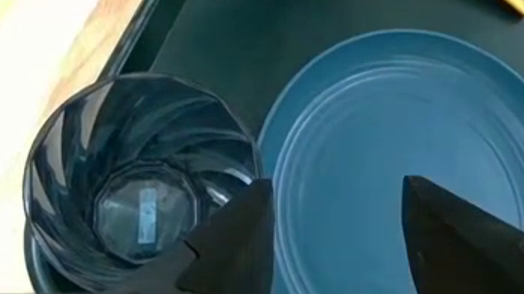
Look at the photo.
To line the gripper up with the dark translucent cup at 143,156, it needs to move 3.8 in left.
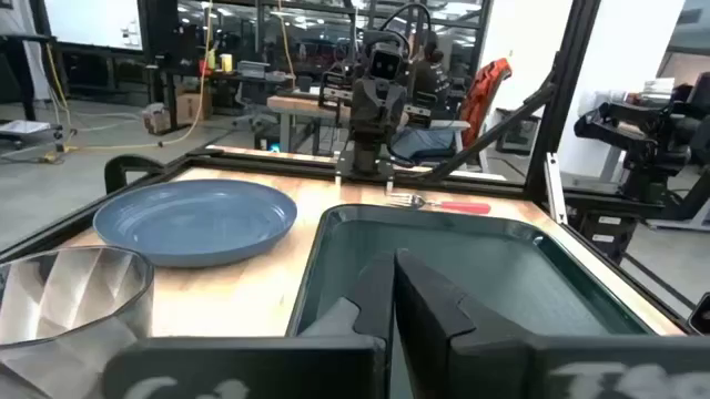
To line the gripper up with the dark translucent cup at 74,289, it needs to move 7.4 in left.
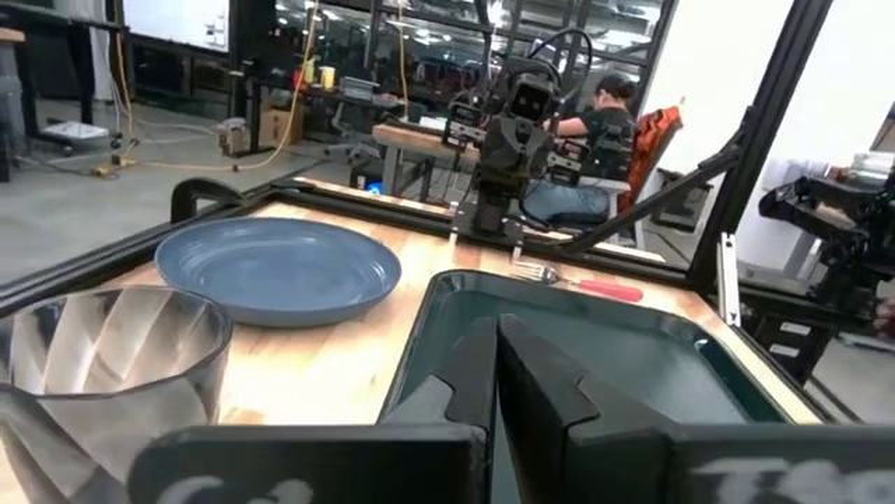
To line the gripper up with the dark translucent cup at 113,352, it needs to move 7.1 in left.
